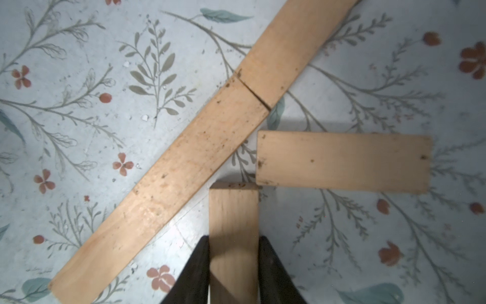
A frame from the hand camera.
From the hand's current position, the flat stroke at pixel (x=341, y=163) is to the right.
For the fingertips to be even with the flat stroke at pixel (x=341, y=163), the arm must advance 0.6 centimetres.
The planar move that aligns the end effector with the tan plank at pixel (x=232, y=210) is 0.2 centimetres to the left and 2.6 centimetres up.
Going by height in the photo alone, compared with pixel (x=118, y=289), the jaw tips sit higher.
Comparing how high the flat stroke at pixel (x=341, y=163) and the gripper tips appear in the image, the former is higher.
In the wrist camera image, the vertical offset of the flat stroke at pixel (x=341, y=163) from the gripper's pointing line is 4.7 centimetres up.
